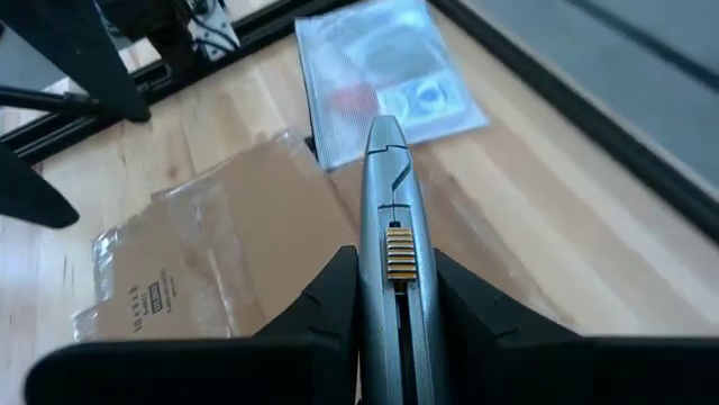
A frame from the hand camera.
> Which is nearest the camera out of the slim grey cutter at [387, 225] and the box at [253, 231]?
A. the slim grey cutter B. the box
A
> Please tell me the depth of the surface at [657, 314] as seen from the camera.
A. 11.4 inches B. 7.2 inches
A
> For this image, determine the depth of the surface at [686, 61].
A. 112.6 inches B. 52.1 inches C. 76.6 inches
B
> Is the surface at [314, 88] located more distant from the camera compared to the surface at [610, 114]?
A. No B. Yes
B
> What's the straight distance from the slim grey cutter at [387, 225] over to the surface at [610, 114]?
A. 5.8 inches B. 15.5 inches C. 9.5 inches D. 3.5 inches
B
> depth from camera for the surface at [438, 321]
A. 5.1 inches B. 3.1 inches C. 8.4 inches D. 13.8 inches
B
